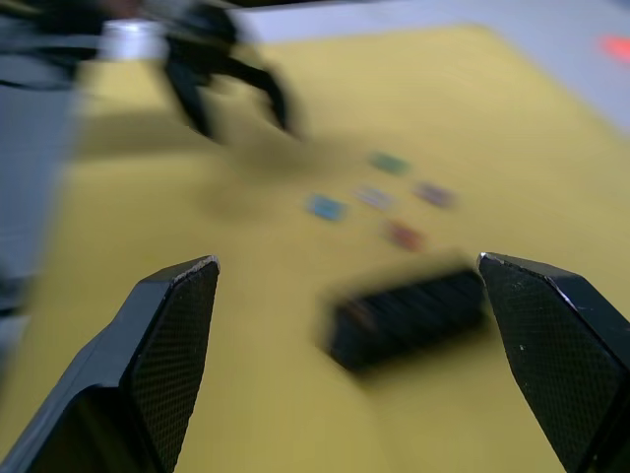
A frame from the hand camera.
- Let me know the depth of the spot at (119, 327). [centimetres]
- Around 6.5 centimetres.
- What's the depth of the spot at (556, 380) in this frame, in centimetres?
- Around 7.2 centimetres.
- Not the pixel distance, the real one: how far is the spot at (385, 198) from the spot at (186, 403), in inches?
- Around 10.1 inches.
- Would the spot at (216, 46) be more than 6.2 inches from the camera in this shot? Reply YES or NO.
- YES.
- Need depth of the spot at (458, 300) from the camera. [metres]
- Around 0.215 metres.
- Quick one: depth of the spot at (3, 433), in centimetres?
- Around 19.4 centimetres.
